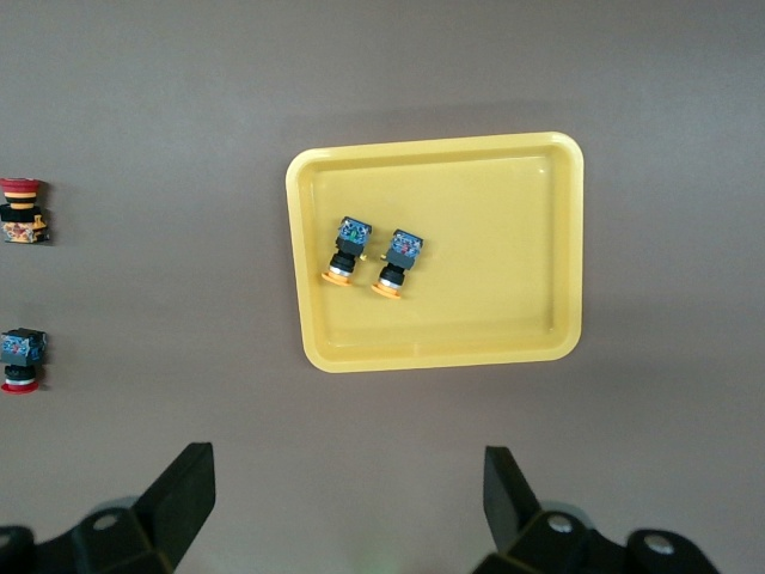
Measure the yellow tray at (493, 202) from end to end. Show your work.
True size ≈ 33.4 cm
Edges: (294, 264), (581, 243)
Size in the image = √((581 - 294)² + (264 - 243)²) = 288 px
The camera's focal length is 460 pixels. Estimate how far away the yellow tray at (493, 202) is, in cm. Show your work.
Depth = focal length × true size / size in the image = 460 × 33.4 / 288 = 53.3 cm
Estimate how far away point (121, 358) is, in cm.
60.1
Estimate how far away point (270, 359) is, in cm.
59.6
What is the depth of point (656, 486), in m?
0.617
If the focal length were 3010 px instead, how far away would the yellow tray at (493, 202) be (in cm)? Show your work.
Depth = focal length × true size / size in the image = 3010 × 33.4 / 288 = 349.1 cm
